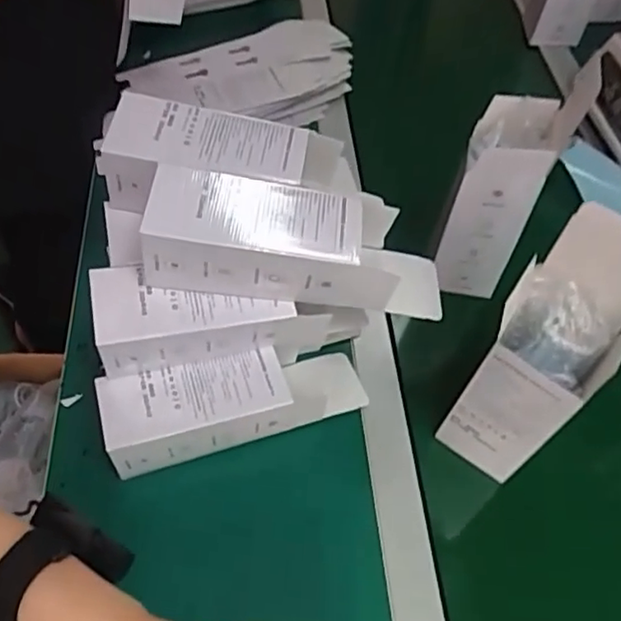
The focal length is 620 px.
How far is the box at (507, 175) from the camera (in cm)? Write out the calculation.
Edge pixels: (597, 54), (468, 296)
Real size ≈ 27.3 cm
Apparent size = √((597 - 468)² + (296 - 54)²) = 274 px
Depth = focal length · real size / apparent size = 620 · 27.3 / 274 = 61.8 cm
